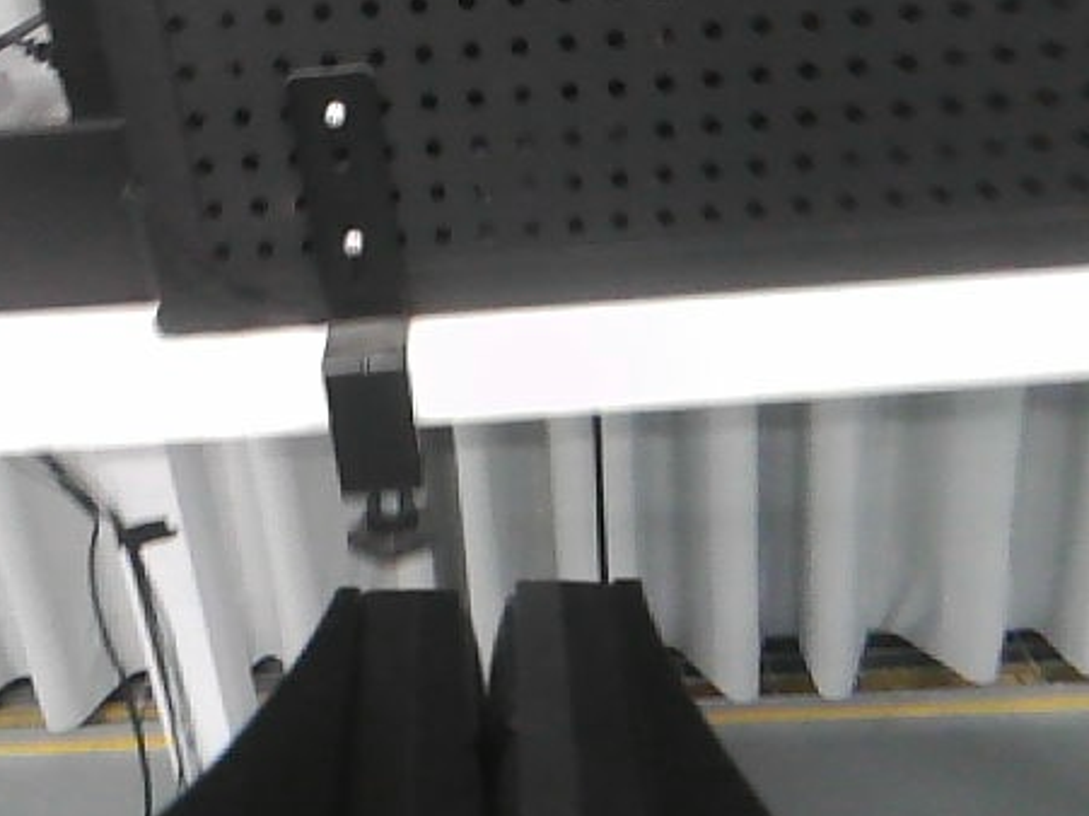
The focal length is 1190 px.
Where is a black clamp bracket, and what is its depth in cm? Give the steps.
Pixel: (332, 102)
Opposite edges: (329, 69), (394, 555)
Size in pixels = sqrt((394 - 329)^2 + (555 - 69)^2) = 490 px
Actual size ≈ 18.2 cm
Distance from the camera = focal length * actual size / size in pixels = 1190 * 18.2 / 490 = 44.2 cm
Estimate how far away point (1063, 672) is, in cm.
140.0
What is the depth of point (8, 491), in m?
1.306
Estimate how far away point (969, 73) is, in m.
0.412
